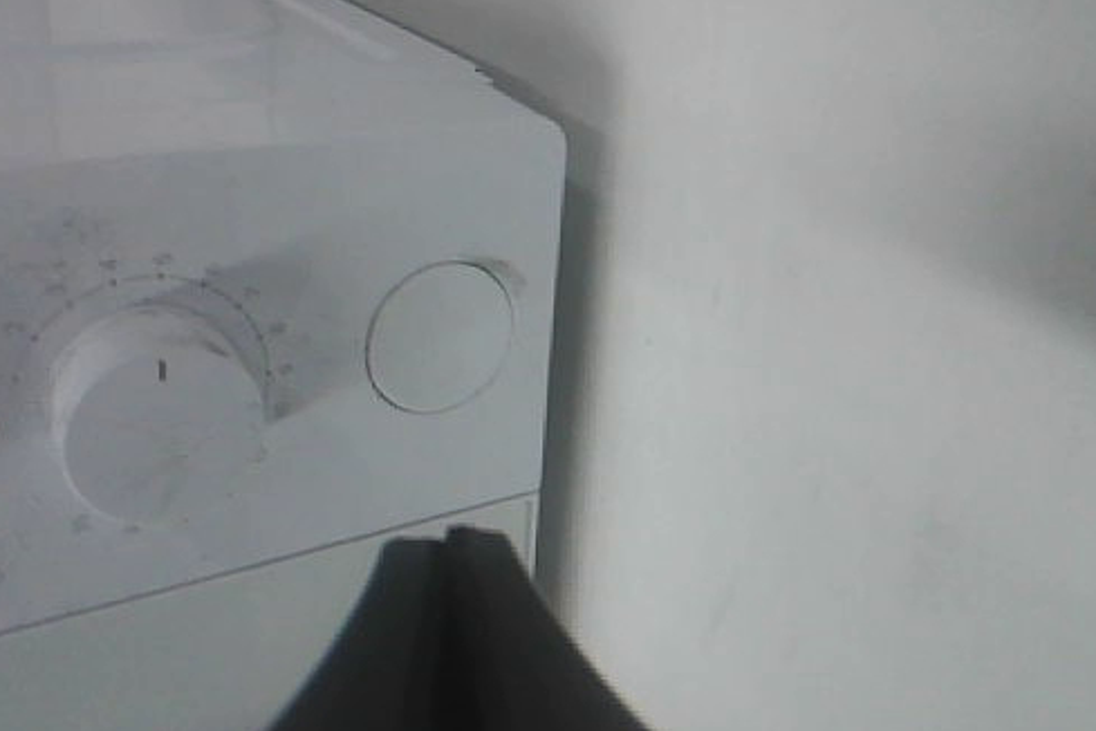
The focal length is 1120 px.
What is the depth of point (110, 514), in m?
0.203
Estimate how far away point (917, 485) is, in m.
0.178
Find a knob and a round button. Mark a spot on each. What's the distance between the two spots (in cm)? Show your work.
Knob: pixel (158, 402), depth ≈ 19.8 cm
Round button: pixel (442, 328), depth ≈ 23.6 cm
Offset across the image ≈ 5.2 cm
Depth offset = 23.6 - 19.8 = 3.8 cm
Straight-line distance = √(offset across the image² + depth offset²) = √(5.2² + 3.8²) = 6.4 cm
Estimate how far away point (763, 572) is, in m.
0.218
